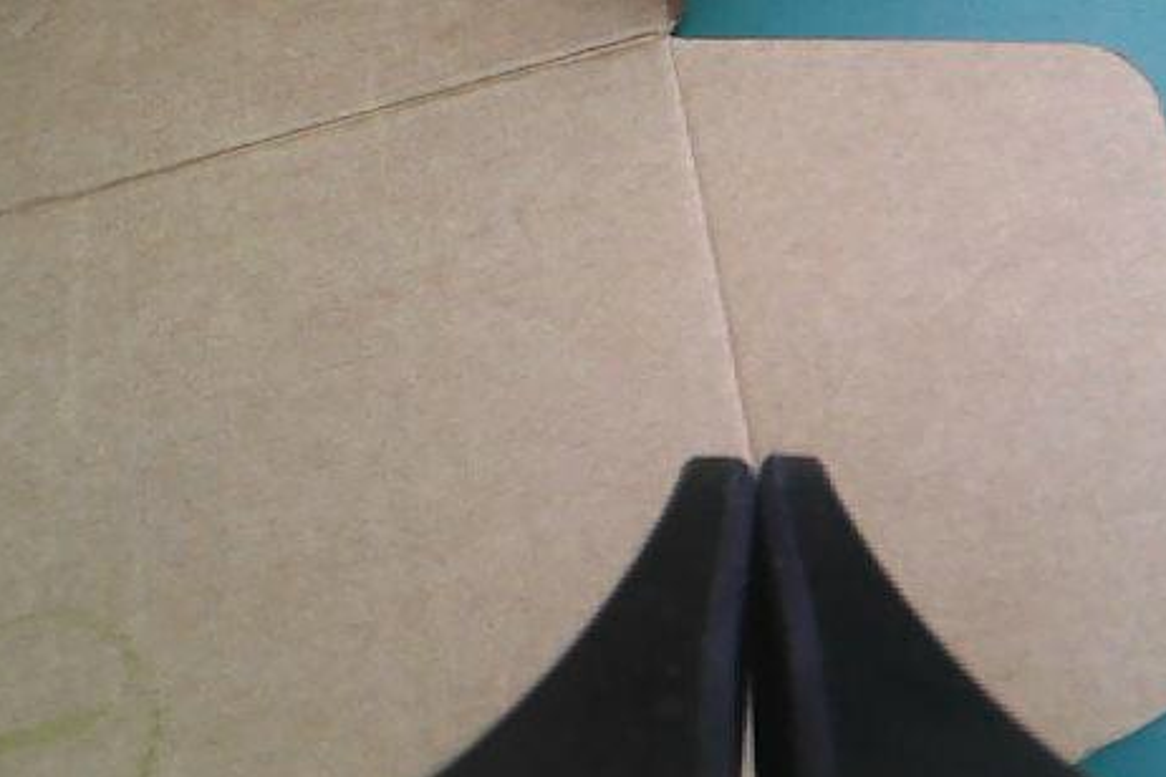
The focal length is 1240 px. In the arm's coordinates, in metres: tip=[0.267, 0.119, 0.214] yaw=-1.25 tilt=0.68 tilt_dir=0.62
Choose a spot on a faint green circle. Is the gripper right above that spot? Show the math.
Faint green circle: at (49, 717)
Where the gripper would land: (886, 564)
Offset right in the picture ≈ -0.175 m
Offset up in the picture ≈ -0.033 m
Picture right, in the arm's axes = (cos(yaw), sin(yaw)) = (cos(-1.25), sin(-1.25)) = (0.315, -0.949)
Picture up, in the arm's axes = (-sin(yaw), cos(yaw)) = (0.949, 0.315)
Move = offset right · picture right + offset up · picture up = -0.175 · (0.315, -0.949) + (-0.033) · (0.949, 0.315) = (-0.086, 0.156) m
Target = tip + move = (0.267, 0.119) + (-0.086, 0.156) = (0.181, 0.275) m
Length of the move = √((-0.086)² + 0.156²) = 0.178 m
Lined up (within 0.02 m)? 0.178 ≥ 0.02, so no
